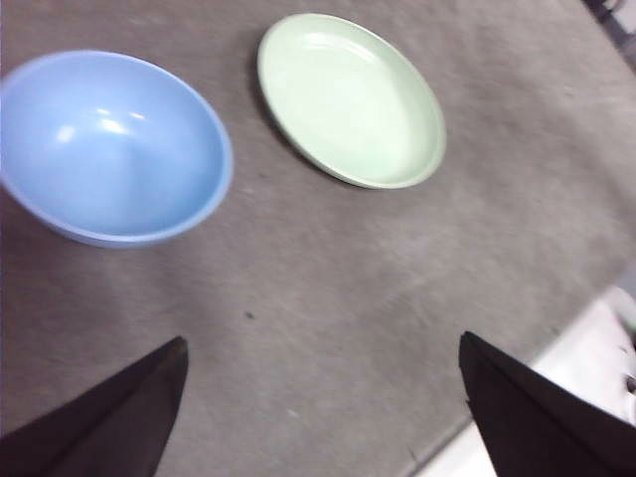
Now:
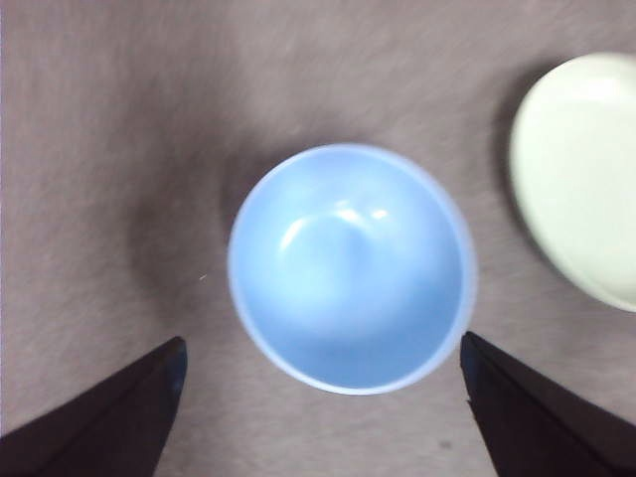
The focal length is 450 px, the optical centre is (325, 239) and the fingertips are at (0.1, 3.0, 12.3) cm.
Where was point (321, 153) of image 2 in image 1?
[74, 58]
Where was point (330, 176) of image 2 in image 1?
[86, 83]
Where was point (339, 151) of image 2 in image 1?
[92, 56]
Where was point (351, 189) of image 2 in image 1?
[109, 96]
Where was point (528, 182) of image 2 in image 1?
[276, 99]
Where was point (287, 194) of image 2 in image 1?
[43, 100]
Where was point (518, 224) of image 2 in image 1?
[282, 141]
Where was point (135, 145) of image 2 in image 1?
out of view
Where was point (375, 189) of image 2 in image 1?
[133, 94]
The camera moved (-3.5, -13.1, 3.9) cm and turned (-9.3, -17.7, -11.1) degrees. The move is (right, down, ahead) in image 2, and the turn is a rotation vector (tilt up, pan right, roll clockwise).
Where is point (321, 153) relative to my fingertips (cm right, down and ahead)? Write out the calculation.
Same point in image 1: (74, 58)
Lens distortion: small
Without the rotation = (74, 58) rotated by (9.3, 17.7, 11.1) degrees = (264, -41)
Parallax in y = -41 - 153 = -194 px
Pixels from centre = -41 - 239 = -280 px
Depth = (focal length * move down - pixels from centre * move ahead) / parallax = (450 * (-13.1) - (-280) * 3.9) / (-194) = (-5895 - (-1092)) / (-194) = -4803 / (-194) = 24.8 cm
Right of the camera = (x - centre x) * depth / focal length = (321 - 325) * 24.8 / 450 = -0.2 cm
Down from the camera = (y - centre y) * depth / focal length = (153 - 239) * 24.8 / 450 = -4.7 cm
From the fingertips = (right, down, depth) - fingertips = (-0.2, -4.7, 24.8) - (0.1, 3.0, 12.3) = (-0.3, -7.7, 12.5) cm
Would closing now pinch that exact spot? no
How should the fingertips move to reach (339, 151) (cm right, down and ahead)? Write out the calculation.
Same point in image 1: (92, 56)
Lens distortion: small
Without the rotation = (92, 56) rotated by (9.3, 17.7, 11.1) degrees = (280, -43)
Parallax in y = -43 - 151 = -194 px
Pixels from centre = -43 - 239 = -282 px
Depth = (focal length * move down - pixels from centre * move ahead) / parallax = (450 * (-13.1) - (-282) * 3.9) / (-194) = (-5895 - (-1099.8)) / (-194) = -4795.2 / (-194) = 24.7 cm
Right of the camera = (x - centre x) * depth / focal length = (339 - 325) * 24.7 / 450 = 0.8 cm
Down from the camera = (y - centre y) * depth / focal length = (151 - 239) * 24.7 / 450 = -4.8 cm
From the fingertips = (right, down, depth) - fingertips = (0.8, -4.8, 24.7) - (0.1, 3.0, 12.3) = (0.7, -7.8, 12.4) cm
Would closing now pinch that exact spot? no
